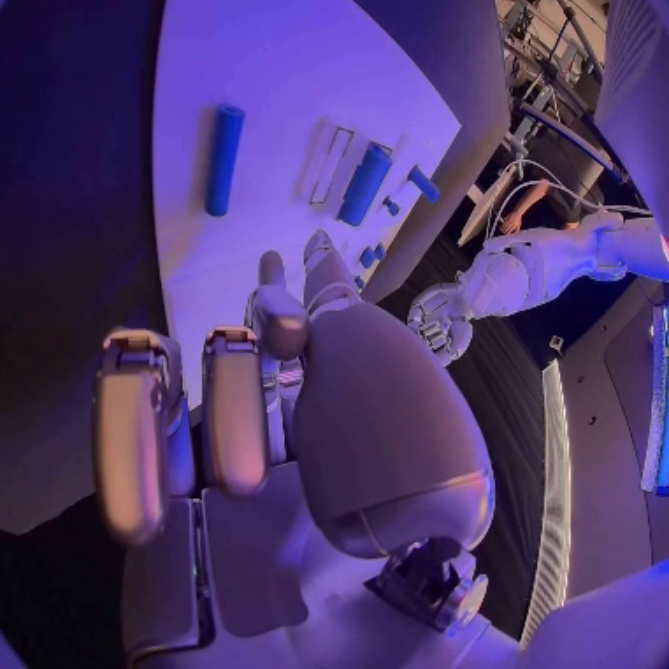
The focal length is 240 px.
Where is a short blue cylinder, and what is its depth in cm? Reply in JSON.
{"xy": [227, 118], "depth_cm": 8.8}
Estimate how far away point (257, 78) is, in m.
0.093
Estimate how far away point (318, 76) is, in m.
0.112
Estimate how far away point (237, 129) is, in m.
0.094
